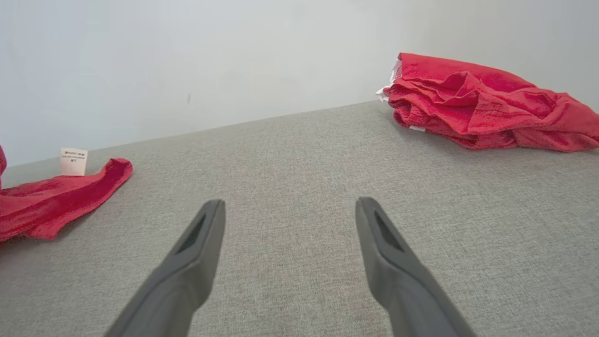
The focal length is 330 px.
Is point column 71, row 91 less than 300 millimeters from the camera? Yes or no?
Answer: no
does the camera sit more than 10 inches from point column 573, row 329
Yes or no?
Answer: no
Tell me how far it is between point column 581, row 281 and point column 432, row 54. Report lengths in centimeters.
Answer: approximately 51.0 centimeters
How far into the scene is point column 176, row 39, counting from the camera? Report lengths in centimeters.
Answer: approximately 56.0 centimeters
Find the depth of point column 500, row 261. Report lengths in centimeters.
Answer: approximately 18.9 centimeters
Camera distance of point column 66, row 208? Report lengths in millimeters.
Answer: approximately 269 millimeters
